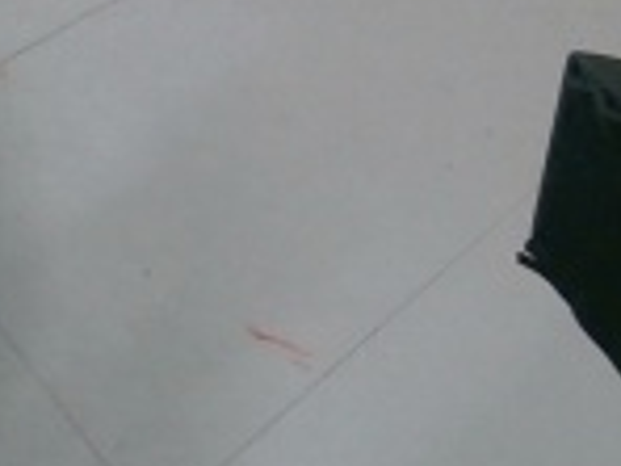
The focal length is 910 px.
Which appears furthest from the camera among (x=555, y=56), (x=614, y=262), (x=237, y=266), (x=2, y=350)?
(x=555, y=56)

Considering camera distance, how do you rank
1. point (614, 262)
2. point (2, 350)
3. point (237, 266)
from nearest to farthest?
point (614, 262) → point (2, 350) → point (237, 266)

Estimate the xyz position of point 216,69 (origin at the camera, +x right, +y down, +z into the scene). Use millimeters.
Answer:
(-21, -36, 199)

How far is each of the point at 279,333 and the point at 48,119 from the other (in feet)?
0.209

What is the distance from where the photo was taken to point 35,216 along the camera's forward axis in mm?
172

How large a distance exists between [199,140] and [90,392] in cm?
5.8

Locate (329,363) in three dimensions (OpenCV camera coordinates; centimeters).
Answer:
(0.3, 2.5, 17.9)

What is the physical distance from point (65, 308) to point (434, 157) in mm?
88

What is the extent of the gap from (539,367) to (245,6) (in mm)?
100

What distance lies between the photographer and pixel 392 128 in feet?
0.677

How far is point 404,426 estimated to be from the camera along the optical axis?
178 millimetres

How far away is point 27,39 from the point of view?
18.7 centimetres

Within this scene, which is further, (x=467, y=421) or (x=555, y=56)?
(x=555, y=56)

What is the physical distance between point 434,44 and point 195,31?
0.058m

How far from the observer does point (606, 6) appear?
0.243 m

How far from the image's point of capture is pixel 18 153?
6.93 inches

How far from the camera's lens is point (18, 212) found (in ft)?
0.562

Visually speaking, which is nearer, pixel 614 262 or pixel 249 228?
pixel 614 262

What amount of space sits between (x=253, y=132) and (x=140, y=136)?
2.5cm

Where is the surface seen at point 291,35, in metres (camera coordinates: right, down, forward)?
(-0.005, -0.045, 0.209)

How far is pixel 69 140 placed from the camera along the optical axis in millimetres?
181

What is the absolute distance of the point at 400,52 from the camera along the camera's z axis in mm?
216
